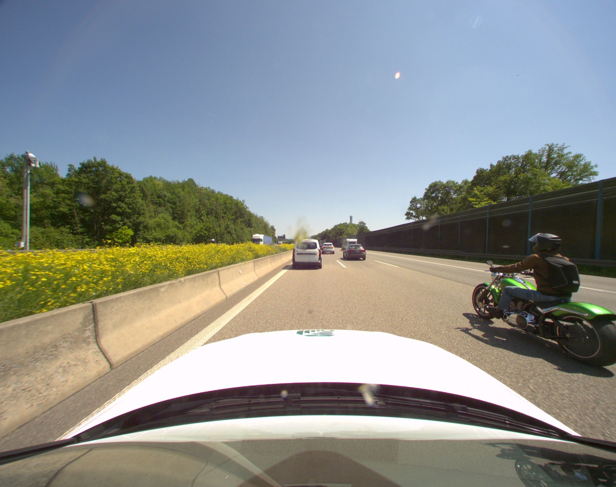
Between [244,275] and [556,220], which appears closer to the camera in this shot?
[244,275]

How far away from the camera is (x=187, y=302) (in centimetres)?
469

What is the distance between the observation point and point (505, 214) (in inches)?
734

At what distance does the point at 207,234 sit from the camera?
66.3 m

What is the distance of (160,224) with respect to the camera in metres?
37.2

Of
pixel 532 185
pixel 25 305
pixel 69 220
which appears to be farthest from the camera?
pixel 532 185

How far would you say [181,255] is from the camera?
5422 mm

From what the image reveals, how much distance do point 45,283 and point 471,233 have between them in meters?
27.4

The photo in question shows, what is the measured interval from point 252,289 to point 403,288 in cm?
508

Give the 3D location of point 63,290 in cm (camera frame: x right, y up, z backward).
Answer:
(-293, -56, -271)

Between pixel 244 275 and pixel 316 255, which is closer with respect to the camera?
pixel 244 275

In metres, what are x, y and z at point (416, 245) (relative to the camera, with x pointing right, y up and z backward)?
(15.76, -0.51, -34.94)

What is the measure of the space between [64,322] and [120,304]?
687 millimetres

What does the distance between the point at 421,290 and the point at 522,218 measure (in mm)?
15962

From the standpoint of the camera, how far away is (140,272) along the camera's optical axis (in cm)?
380

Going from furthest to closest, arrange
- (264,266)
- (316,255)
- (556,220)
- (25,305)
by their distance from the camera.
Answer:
(556,220)
(316,255)
(264,266)
(25,305)

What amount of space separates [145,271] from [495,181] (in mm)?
59002

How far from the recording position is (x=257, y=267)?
1030cm

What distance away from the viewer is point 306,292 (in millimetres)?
7157

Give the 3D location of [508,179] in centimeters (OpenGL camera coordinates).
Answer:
(3753, 1189, -4417)

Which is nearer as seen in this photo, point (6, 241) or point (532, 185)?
point (6, 241)

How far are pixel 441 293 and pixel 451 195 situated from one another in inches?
2987

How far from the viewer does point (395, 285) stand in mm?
8110
